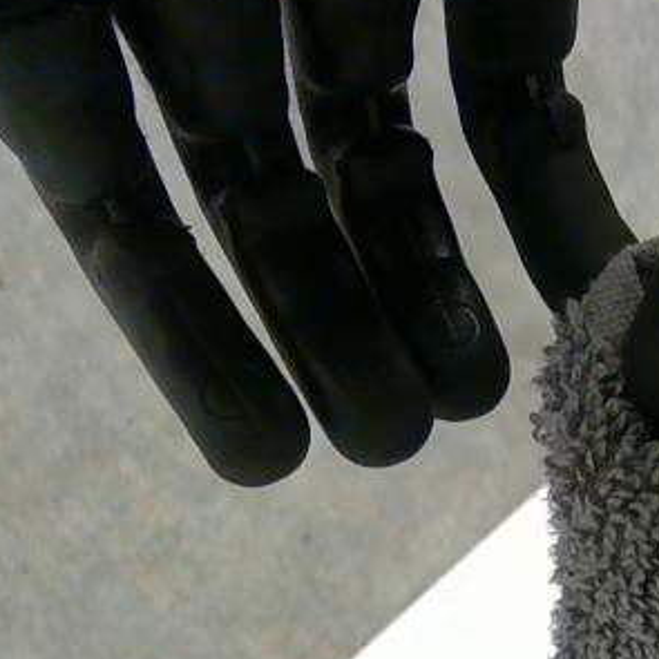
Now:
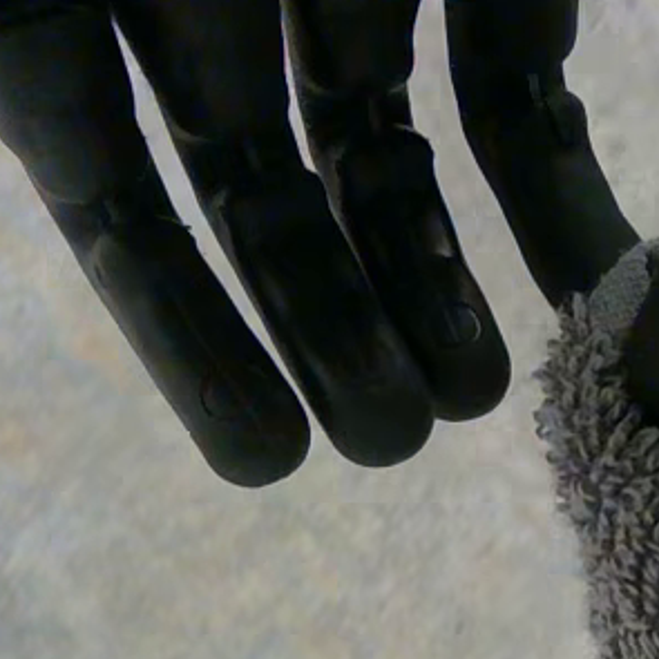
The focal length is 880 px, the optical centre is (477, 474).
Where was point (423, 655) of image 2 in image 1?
[271, 570]
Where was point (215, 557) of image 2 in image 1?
[26, 490]
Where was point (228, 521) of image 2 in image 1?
[36, 449]
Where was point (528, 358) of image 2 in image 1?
hidden
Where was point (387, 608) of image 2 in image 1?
[226, 525]
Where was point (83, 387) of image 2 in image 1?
out of view
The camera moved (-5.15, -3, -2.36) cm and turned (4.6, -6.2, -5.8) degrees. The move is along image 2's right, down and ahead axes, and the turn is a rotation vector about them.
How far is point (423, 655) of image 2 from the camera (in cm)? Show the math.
Match in image 1: (271, 570)
Lens distortion: small
With the camera's turn undone = (271, 570) rotated by (-4.6, 6.2, 5.8) degrees = (355, 623)
Disparity in x = 355 - 423 = -68 px
Pixels from centre = 355 - 477 = -122 px
Depth = (focal length × move right - pixels from centre × move ahead) / disparity = (880 × (-5.15) - (-122) × (-2.36)) / (-68) = (-4532 - 287.92) / (-68) = -4819.92 / (-68) = 70.9 cm
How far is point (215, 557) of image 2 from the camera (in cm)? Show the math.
Match in image 1: (26, 490)
Lens distortion: small
With the camera's turn undone = (26, 490) rotated by (-4.6, 6.2, 5.8) degrees = (136, 519)
Disparity in x = 136 - 215 = -79 px
Pixels from centre = 136 - 477 = -341 px
Depth = (focal length × move right - pixels from centre × move ahead) / disparity = (880 × (-5.15) - (-341) × (-2.36)) / (-79) = (-4532 - 804.76) / (-79) = -5336.76 / (-79) = 67.6 cm
